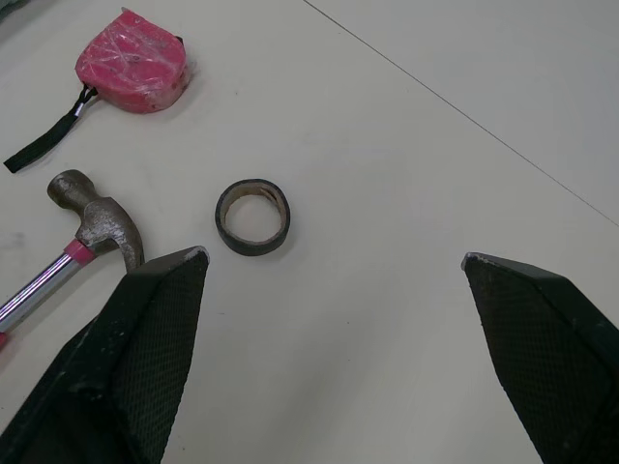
### Please tell me whether the spot at pixel x=422, y=78 or the tape roll at x=251, y=216 is farther from the camera.
the spot at pixel x=422, y=78

### How far would I have to move to get from the spot at pixel x=21, y=190 to the tape roll at x=251, y=216 in a straight line?
12.3 cm

### Does the spot at pixel x=110, y=302 or the spot at pixel x=267, y=228 sit farther from the camera?
the spot at pixel x=267, y=228

### Say which is nearer to the lens: the spot at pixel x=204, y=126 or the spot at pixel x=493, y=320.
the spot at pixel x=493, y=320

### How far from the camera would you say the spot at pixel x=21, y=190 is?
20.0 cm

